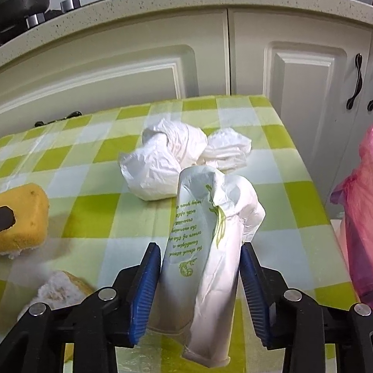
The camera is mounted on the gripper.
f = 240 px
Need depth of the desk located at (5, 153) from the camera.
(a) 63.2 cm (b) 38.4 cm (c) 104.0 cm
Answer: b
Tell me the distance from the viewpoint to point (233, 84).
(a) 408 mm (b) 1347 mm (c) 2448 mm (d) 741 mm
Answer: a
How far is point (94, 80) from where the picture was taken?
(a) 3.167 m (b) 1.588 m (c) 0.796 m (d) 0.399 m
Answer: d
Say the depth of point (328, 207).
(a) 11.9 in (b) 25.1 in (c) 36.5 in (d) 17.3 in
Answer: b
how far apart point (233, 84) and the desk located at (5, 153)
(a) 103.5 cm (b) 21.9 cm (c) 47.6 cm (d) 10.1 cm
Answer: c
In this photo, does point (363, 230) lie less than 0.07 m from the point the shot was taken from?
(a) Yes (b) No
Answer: b
